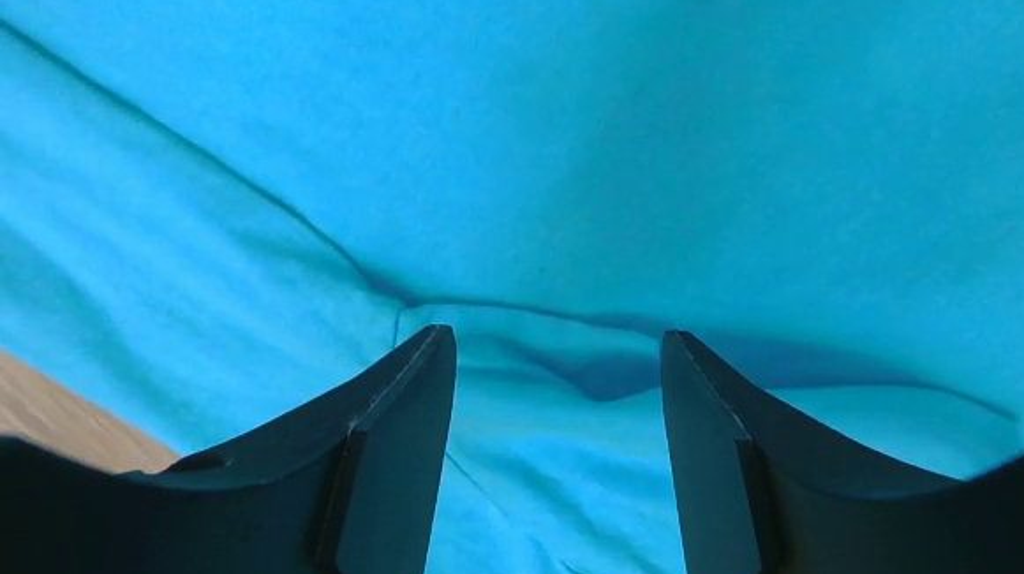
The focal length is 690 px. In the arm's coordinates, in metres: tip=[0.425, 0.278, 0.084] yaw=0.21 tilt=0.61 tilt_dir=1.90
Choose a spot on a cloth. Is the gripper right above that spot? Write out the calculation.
Cloth: pixel (566, 101)
Where the gripper would land: (573, 265)
Offset right in the picture ≈ -0.003 m
Offset up in the picture ≈ 0.049 m
Picture right, in the arm's axes = (cos(yaw), sin(yaw)) = (cos(0.21), sin(0.21)) = (0.978, 0.208)
Picture up, in the arm's axes = (-sin(yaw), cos(yaw)) = (-0.208, 0.978)
Move = offset right × picture right + offset up × picture up = -0.003 × (0.978, 0.208) + 0.049 × (-0.208, 0.978) = (-0.013, 0.047) m
New position = tip + move = (0.425, 0.278) + (-0.013, 0.047) = (0.412, 0.325) m
Length of the move = √((-0.013)² + 0.047²) = 0.049 m
Lined up (within 0.02 m)? 0.049 ≥ 0.02, so no
